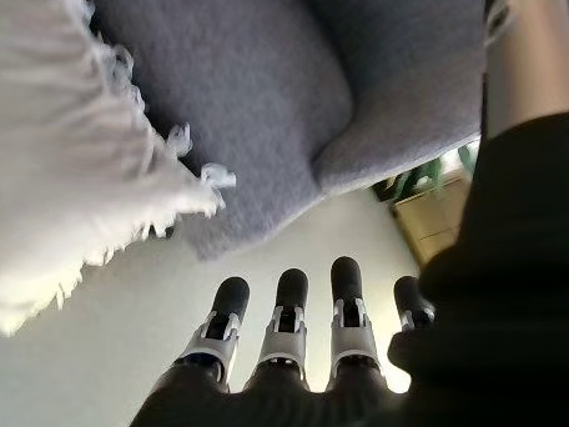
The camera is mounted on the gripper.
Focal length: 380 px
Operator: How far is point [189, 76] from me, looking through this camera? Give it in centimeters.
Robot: Approx. 53.7 centimeters
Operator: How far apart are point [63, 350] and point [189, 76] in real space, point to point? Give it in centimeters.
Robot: Approx. 49.7 centimeters
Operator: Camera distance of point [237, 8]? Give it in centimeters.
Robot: Approx. 66.6 centimeters
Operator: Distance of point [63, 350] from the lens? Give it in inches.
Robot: Approx. 27.0 inches
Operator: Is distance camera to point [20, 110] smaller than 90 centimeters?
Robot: Yes
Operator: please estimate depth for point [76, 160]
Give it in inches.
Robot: Approx. 18.0 inches
